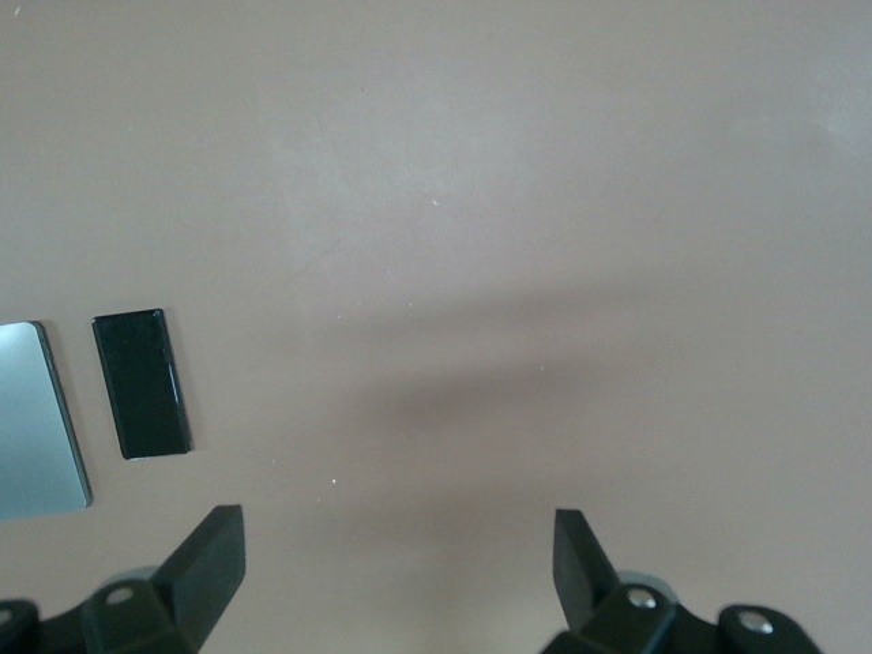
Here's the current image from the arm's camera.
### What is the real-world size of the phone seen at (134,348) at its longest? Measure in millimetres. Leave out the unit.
156

